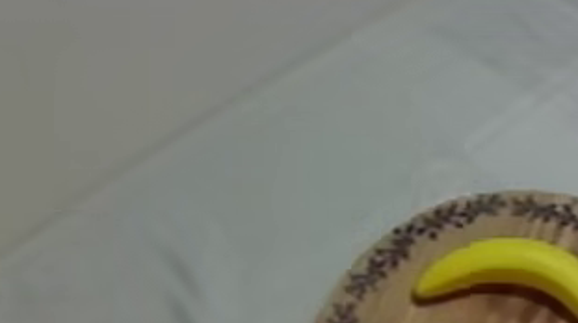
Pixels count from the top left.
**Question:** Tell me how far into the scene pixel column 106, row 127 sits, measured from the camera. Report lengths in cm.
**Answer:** about 65.5 cm

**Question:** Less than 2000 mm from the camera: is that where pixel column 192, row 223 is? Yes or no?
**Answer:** yes

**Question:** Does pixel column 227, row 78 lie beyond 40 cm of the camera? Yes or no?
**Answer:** yes

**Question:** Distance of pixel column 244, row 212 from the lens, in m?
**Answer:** about 0.655 m

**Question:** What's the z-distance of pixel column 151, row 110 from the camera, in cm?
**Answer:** about 67.4 cm

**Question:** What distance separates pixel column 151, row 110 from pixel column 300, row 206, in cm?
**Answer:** about 16.9 cm

